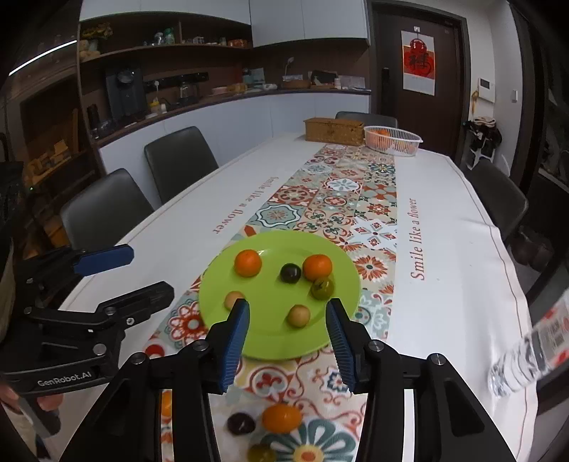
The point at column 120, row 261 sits 5.9 inches from the camera.
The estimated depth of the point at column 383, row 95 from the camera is 63.9 inches.
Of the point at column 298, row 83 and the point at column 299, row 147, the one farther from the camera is the point at column 298, row 83.
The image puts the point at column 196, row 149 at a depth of 40.2 inches.
